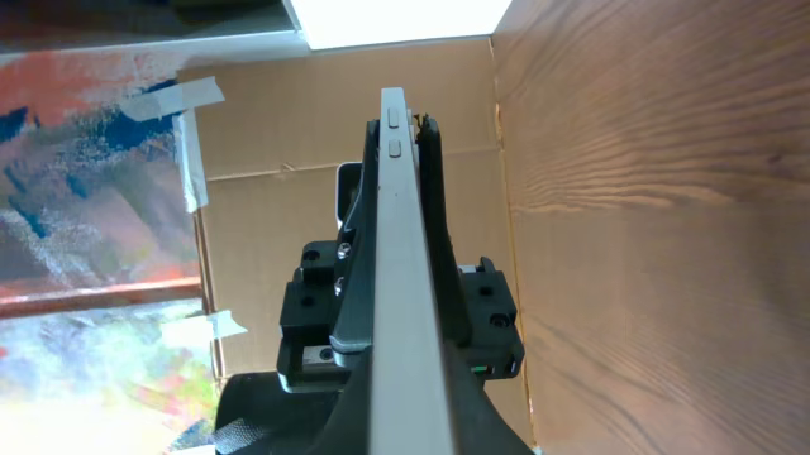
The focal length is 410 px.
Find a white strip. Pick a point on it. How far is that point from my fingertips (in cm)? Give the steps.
Where the fingertips would meet: at (400, 376), depth ≈ 9.5 cm
White strip: at (195, 94), depth ≈ 77.2 cm
Forward = object depth − fingertip depth = 77.2 − 9.5 = 67.7 cm
Right of the fingertips ≈ -38.9 cm
Down from the fingertips ≈ -28.4 cm
Total distance = √(forward² + right² + down²) = √(67.7² + (-38.9)² + (-28.4)²) = 83.1 cm
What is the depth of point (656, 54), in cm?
34.5
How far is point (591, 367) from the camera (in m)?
0.527
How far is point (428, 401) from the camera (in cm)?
6.4
